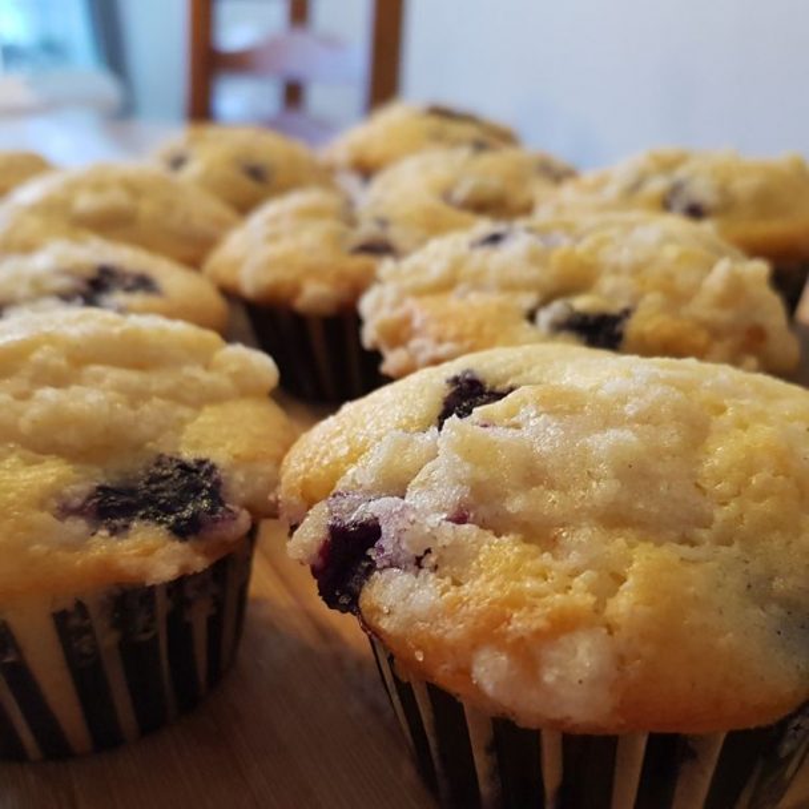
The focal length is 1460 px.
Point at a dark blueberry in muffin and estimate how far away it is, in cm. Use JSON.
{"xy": [159, 499], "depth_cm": 22.5}
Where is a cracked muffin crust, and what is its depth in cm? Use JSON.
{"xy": [579, 293], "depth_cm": 27.9}
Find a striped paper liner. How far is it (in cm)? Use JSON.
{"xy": [587, 763], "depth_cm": 20.5}
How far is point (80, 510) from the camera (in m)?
0.22
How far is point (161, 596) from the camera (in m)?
0.23
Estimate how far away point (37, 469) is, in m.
0.22
